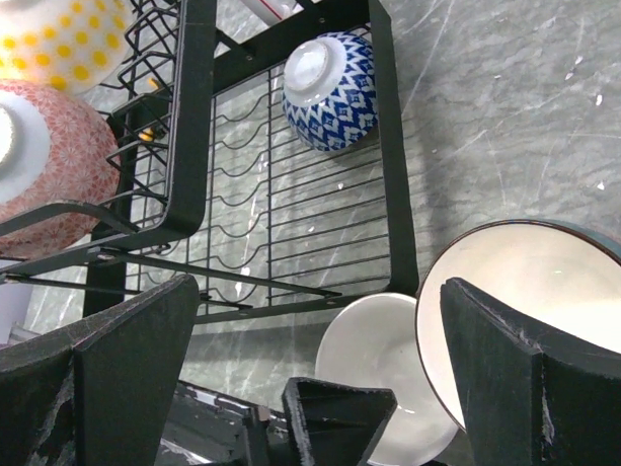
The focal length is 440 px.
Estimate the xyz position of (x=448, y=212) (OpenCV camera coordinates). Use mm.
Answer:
(116, -18, 364)

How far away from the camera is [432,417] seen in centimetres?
33.5

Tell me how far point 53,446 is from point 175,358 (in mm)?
56

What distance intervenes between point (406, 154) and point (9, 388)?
1.218 ft

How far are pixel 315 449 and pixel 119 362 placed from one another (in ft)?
0.572

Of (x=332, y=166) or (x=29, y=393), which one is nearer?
(x=29, y=393)

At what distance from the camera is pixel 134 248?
20.3 centimetres

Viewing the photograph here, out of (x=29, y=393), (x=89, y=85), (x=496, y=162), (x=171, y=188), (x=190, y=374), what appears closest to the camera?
(x=29, y=393)

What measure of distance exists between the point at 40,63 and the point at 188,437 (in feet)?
1.254

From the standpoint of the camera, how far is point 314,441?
24.4 cm

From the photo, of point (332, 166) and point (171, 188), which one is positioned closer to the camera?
point (171, 188)

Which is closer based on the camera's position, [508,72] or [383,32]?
[508,72]

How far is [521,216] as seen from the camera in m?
0.326

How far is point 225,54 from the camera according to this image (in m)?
0.479

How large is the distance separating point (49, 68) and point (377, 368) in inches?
12.94

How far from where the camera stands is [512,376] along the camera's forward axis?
0.087 m

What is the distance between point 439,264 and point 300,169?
27.0cm

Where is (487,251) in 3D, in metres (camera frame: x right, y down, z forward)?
(0.086, 0.009, 0.208)

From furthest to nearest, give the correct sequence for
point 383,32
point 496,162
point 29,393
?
point 383,32 > point 496,162 > point 29,393

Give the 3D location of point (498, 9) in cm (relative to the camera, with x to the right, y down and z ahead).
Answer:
(16.8, -19.9, 37.7)

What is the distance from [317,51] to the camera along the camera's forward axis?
0.382 metres

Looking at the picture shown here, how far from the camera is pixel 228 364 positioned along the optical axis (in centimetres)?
47.4

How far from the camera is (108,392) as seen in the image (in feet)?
0.314
